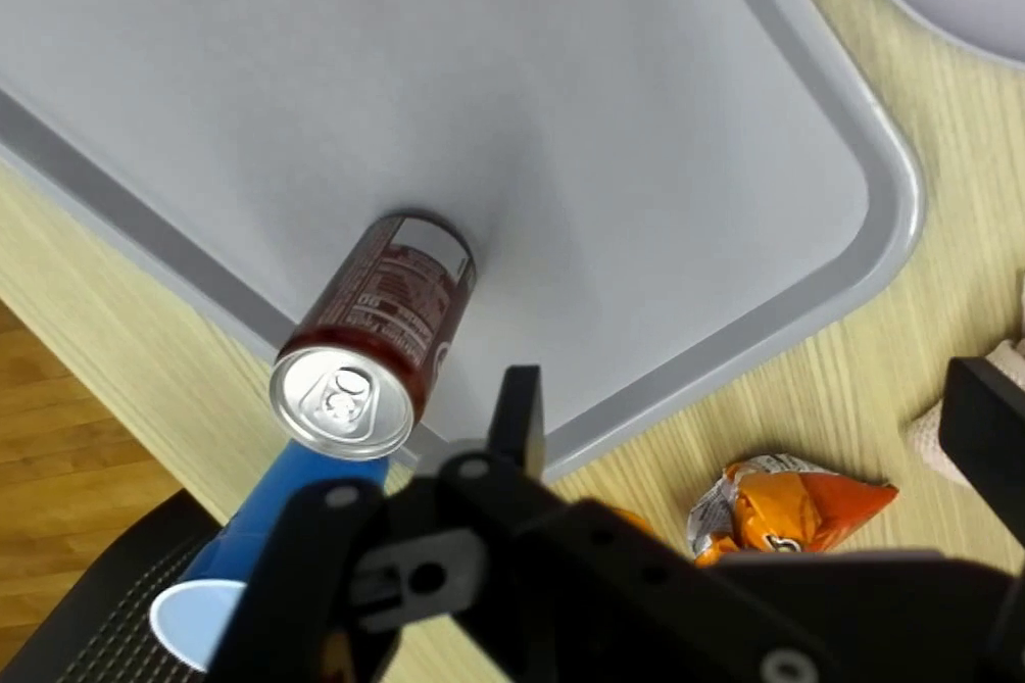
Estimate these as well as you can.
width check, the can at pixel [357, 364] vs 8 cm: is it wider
No
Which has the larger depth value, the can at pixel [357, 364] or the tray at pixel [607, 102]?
tray
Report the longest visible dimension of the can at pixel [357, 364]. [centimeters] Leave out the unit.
11.1
